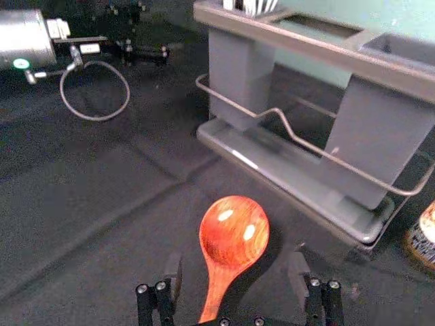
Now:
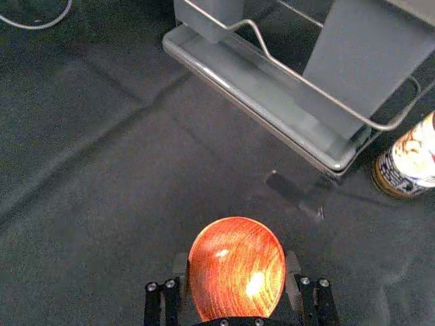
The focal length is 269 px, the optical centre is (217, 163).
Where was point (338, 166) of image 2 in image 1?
[367, 238]
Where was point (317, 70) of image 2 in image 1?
[336, 146]
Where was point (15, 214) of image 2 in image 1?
[45, 276]
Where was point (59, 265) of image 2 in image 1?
out of view
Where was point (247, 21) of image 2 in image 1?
[274, 109]
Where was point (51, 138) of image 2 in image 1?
[92, 206]
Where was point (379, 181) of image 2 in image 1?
[414, 257]
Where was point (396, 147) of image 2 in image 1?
[423, 218]
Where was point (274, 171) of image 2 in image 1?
[302, 244]
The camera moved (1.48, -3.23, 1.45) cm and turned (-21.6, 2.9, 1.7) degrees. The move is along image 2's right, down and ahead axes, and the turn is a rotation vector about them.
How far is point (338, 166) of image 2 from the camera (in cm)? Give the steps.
Same point in image 1: (367, 238)
Lens distortion: small
Corrected for the turn = (367, 238) rotated by (21.6, -2.9, -1.7) degrees = (346, 130)
Parallax in y = 130 - 166 = -36 px
Pixels from centre = 130 - 163 = -33 px
Depth = (focal length * move down - pixels from centre * move ahead) / parallax = (269 * (-3.23) - (-33) * 1.45) / (-36) = (-868.87 - (-47.85)) / (-36) = -821.02 / (-36) = 22.8 cm
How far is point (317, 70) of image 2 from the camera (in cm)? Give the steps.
Same point in image 1: (336, 146)
Lens distortion: small
Corrected for the turn = (336, 146) rotated by (21.6, -2.9, -1.7) degrees = (329, 34)
Parallax in y = 34 - 70 = -36 px
Pixels from centre = 34 - 163 = -129 px
Depth = (focal length * move down - pixels from centre * move ahead) / parallax = (269 * (-3.23) - (-129) * 1.45) / (-36) = (-868.87 - (-187.05)) / (-36) = -681.82 / (-36) = 18.9 cm
